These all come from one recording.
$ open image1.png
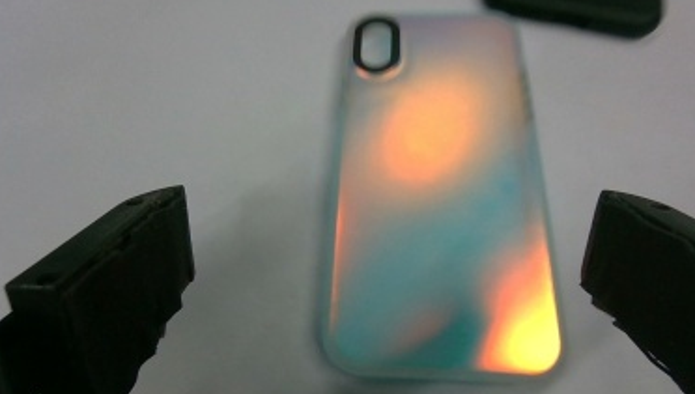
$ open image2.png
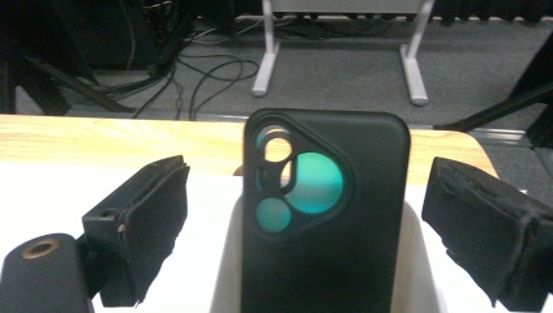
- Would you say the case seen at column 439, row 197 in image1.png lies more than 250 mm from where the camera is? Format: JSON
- {"result": false}
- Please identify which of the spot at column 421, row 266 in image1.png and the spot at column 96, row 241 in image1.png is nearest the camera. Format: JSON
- {"result": "spot at column 96, row 241 in image1.png"}
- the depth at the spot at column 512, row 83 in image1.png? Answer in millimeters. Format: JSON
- {"result_mm": 171}
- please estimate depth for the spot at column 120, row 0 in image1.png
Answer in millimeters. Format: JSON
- {"result_mm": 203}
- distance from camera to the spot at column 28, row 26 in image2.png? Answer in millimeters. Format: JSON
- {"result_mm": 1102}
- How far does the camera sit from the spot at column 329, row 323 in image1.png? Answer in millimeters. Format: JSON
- {"result_mm": 137}
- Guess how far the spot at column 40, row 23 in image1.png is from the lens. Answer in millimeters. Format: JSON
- {"result_mm": 199}
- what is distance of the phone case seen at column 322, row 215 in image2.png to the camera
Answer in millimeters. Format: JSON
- {"result_mm": 135}
